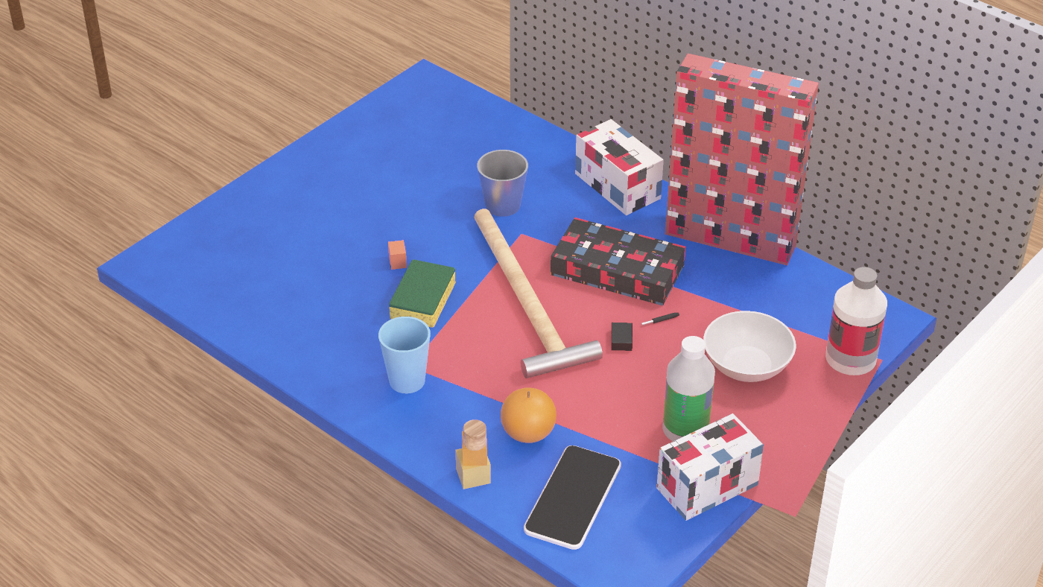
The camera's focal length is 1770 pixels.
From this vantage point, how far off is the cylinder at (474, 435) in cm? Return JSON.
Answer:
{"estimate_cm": 220}
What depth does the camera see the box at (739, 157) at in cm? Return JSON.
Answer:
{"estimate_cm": 249}
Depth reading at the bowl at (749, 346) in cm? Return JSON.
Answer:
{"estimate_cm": 245}
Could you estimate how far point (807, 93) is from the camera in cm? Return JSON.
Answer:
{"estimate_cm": 240}
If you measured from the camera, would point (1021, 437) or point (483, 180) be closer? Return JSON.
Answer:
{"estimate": "point (1021, 437)"}
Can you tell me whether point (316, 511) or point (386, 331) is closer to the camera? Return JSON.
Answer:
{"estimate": "point (386, 331)"}
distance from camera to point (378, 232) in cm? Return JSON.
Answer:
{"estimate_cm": 264}
